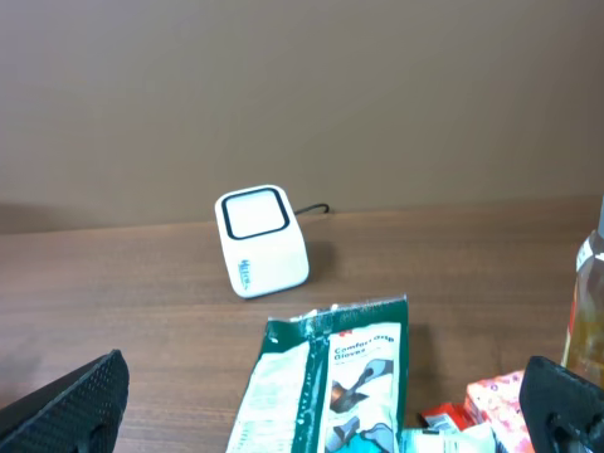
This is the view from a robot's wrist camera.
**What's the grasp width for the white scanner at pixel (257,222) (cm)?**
Close to 8.7 centimetres.

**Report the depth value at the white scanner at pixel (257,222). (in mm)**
I'd estimate 475 millimetres.

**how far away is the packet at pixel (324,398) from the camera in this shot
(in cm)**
Around 29.2 centimetres.

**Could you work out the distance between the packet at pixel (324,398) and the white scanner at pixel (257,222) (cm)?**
Just about 23.7 centimetres.

